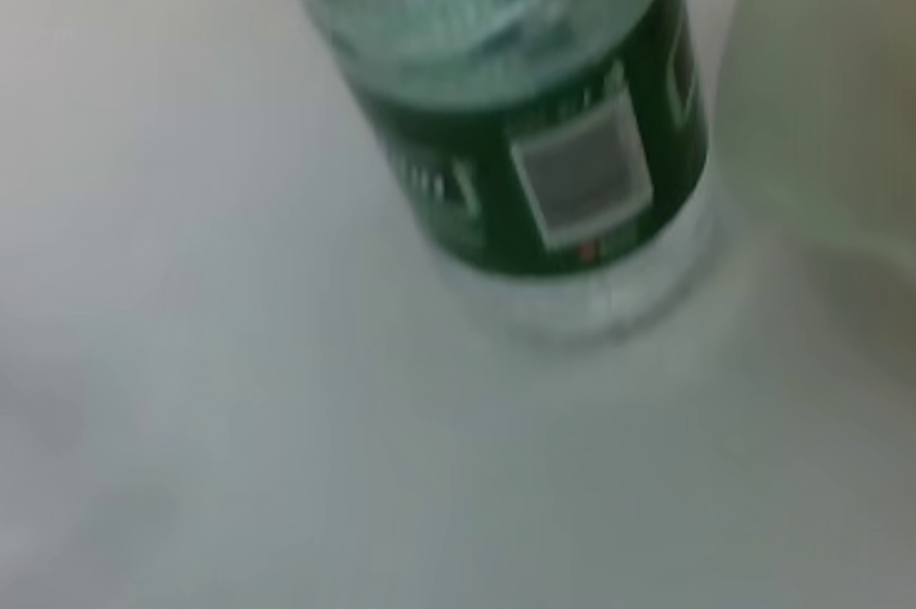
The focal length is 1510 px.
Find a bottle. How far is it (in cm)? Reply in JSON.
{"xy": [497, 6], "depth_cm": 22.0}
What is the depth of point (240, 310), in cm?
33.2
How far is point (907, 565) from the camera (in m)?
0.270
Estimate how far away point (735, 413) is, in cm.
29.1
